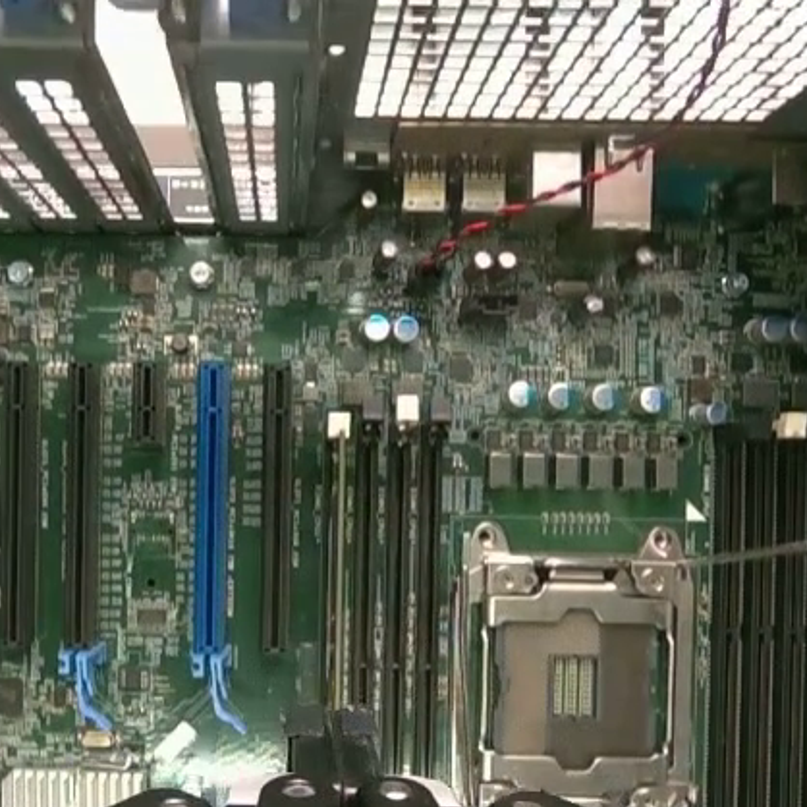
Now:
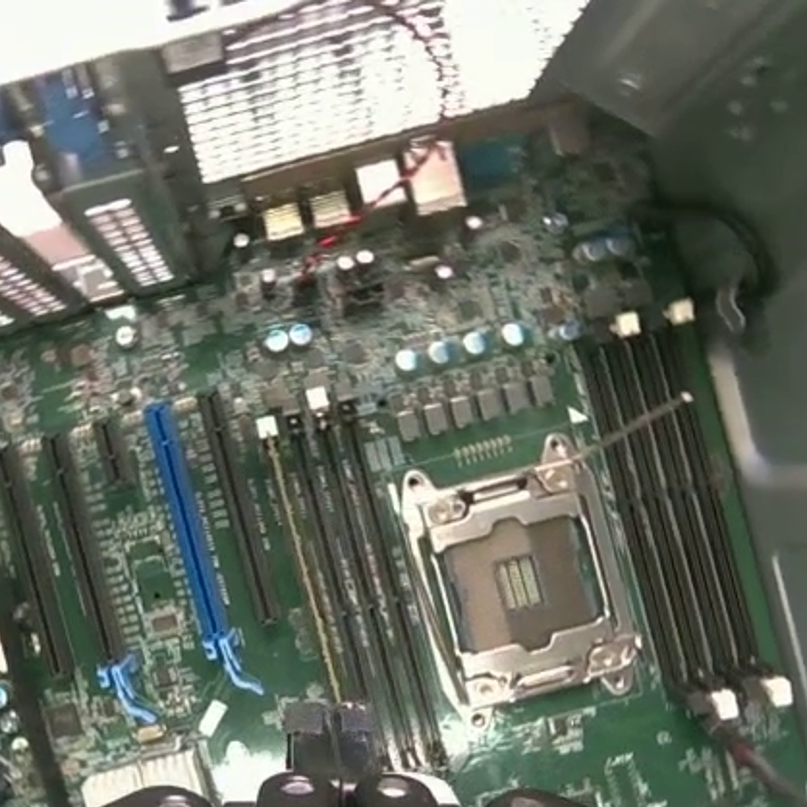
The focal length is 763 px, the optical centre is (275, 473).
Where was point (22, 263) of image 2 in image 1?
[109, 140]
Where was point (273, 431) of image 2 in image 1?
[346, 431]
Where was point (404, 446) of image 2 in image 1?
[487, 493]
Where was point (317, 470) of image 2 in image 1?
[379, 491]
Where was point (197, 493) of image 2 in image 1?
[232, 478]
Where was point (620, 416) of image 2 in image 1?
[744, 528]
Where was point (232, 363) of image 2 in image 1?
[315, 340]
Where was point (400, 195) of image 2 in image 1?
[575, 198]
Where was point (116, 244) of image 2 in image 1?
[233, 149]
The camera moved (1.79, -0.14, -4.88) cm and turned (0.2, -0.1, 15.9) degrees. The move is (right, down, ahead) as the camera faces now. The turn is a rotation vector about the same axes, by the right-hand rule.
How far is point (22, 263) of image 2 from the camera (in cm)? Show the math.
In image 1: (109, 140)
Lens distortion: small
Without the rotation = (109, 140) rotated by (-0.2, 0.1, -15.9) degrees = (26, 201)
Disparity in y = 201 - 263 = -62 px
Pixels from centre = 201 - 473 = -272 px
Depth = (focal length * move down - pixels from centre * move ahead) / disparity = (763 * (-0.14) - (-272) * (-4.88)) / (-62) = (-106.82 - 1327.36) / (-62) = -1434.18 / (-62) = 23.1 cm
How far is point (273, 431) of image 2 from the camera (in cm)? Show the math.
In image 1: (346, 431)
Lens distortion: small
Without the rotation = (346, 431) rotated by (-0.2, 0.1, -15.9) degrees = (333, 416)
Disparity in x = 333 - 273 = 60 px
Pixels from centre = 333 - 275 = 58 px
Depth = (focal length * move right - pixels from centre * move ahead) / disparity = (763 * 1.79 - 58 * (-4.88)) / 60 = (1365.77 - (-283.04)) / 60 = 1648.81 / 60 = 27.5 cm
